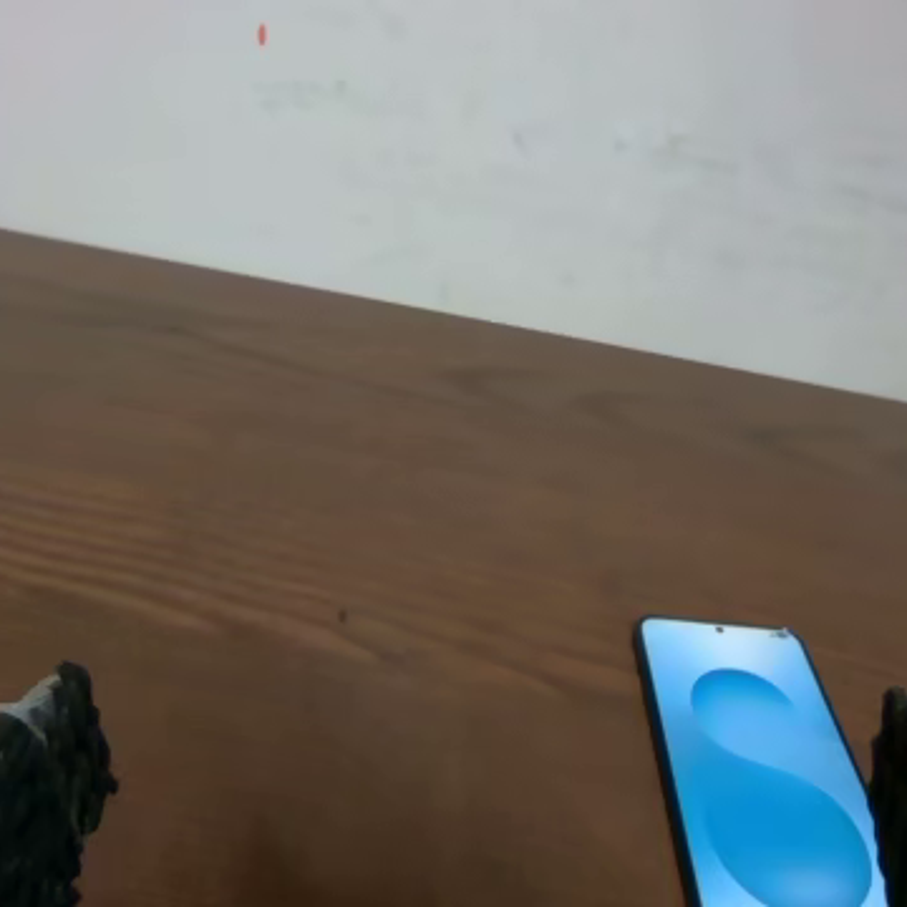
Q: Quick one: lateral offset from the jaws to the phone? Tell me briefly.
A: Roughly 3.7 inches right.
Q: Looking down the gripper's axis, how far ahead of the tips is the phone? Tell me briefly.
A: That'd be 5.0 inches.
